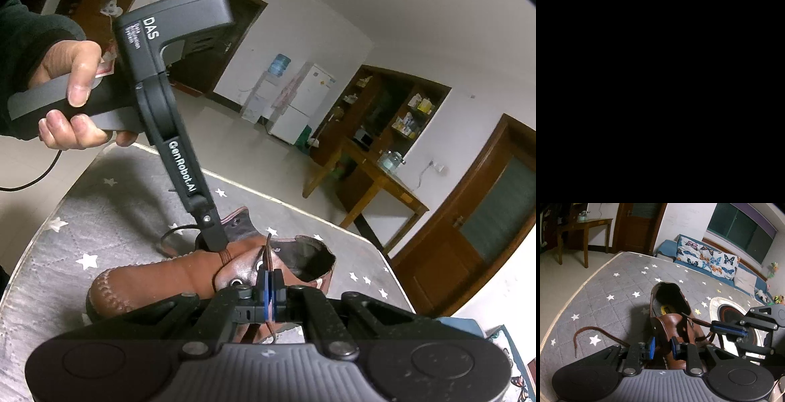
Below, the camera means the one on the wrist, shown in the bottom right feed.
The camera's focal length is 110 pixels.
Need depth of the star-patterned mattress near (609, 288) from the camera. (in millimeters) approx. 314 mm
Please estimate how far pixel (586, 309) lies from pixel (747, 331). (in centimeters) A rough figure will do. approx. 34 cm
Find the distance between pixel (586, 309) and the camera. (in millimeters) approx. 242 mm
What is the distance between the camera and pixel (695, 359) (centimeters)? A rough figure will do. approx. 8 cm
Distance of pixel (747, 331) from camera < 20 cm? yes
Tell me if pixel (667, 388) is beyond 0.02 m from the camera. yes
